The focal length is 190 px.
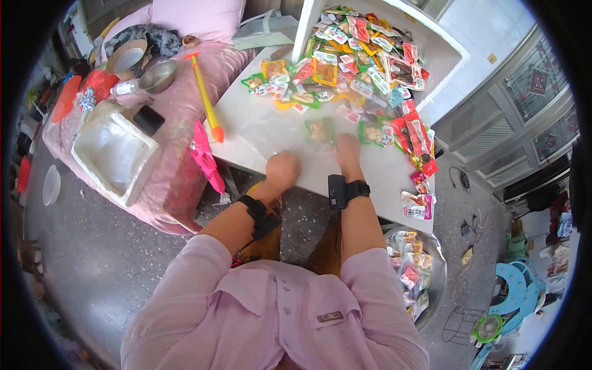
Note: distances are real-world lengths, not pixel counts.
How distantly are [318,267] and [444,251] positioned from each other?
0.884m

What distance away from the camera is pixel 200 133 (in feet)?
1.519

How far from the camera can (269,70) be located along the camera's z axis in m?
0.547

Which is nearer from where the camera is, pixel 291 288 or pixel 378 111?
pixel 291 288

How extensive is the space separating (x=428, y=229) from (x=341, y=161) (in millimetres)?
407

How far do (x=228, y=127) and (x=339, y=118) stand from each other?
0.330 m

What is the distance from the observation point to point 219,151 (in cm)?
46.3

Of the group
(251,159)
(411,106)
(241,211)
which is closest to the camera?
(241,211)

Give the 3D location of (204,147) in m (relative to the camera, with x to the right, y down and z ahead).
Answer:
(-0.247, -0.102, 0.457)

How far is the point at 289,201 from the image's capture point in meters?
0.935

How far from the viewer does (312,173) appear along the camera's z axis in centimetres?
47.7

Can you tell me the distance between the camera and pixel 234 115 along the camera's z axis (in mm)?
502

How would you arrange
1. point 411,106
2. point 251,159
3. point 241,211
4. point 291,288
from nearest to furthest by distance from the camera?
1. point 291,288
2. point 241,211
3. point 251,159
4. point 411,106

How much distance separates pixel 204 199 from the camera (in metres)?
0.854

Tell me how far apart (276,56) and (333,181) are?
1.786ft

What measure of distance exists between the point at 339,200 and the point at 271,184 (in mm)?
148

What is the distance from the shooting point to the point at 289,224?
0.879m

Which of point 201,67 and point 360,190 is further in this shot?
point 201,67

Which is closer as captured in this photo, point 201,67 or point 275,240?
point 275,240

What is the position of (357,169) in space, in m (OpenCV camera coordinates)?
(0.137, -0.035, 0.411)

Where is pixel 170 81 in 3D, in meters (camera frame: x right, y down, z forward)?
(-0.512, -0.422, 0.549)

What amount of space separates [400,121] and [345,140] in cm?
27.9

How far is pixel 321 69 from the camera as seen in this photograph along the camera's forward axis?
52.5 centimetres
